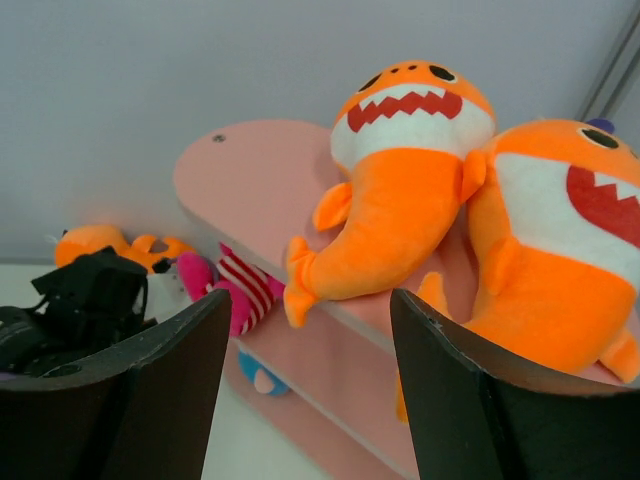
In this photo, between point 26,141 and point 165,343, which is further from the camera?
point 26,141

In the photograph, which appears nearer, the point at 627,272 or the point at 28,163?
the point at 627,272

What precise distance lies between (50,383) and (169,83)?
539 mm

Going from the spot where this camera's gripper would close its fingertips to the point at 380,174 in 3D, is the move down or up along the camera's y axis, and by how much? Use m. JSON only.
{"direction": "up", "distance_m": 0.064}

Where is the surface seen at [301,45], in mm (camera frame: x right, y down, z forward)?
(-23, -246, 484)

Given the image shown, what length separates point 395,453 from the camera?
1.133 feet

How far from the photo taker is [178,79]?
1.692ft

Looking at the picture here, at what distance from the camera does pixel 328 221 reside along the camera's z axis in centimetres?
28.6

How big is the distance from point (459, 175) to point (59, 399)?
242 mm

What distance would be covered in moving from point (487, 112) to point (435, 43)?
252 millimetres

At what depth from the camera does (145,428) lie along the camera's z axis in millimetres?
74

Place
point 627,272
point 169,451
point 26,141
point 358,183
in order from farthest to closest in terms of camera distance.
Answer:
1. point 26,141
2. point 358,183
3. point 627,272
4. point 169,451

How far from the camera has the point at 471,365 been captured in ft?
0.258

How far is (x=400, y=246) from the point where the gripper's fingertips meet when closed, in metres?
0.102

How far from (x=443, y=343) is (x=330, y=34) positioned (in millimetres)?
473

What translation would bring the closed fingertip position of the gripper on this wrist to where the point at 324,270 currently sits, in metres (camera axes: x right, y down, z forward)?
(0.007, -0.003, 0.095)

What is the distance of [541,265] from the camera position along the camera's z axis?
0.199 meters

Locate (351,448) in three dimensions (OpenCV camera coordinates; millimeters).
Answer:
(41, 267, 506)

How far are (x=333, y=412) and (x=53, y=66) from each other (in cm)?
55.0

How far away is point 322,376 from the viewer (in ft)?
1.298

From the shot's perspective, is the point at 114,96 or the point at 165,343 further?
the point at 114,96

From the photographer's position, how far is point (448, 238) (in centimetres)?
29.2

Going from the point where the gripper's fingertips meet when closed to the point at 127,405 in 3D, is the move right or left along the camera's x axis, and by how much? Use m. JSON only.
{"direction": "left", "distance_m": 0.029}

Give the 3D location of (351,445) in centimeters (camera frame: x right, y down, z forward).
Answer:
(4.1, 26.4, 50.8)

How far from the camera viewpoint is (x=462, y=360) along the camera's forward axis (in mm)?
82

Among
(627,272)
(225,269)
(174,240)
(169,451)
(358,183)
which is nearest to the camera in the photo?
(169,451)

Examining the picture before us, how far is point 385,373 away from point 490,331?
0.737 ft
